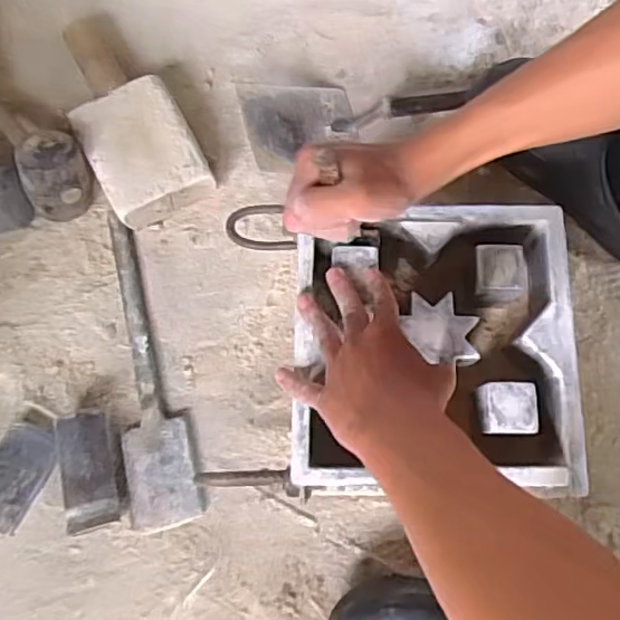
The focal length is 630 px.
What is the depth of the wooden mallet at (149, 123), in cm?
69.1
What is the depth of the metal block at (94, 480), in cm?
58.8
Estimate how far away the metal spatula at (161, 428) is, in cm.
63.2
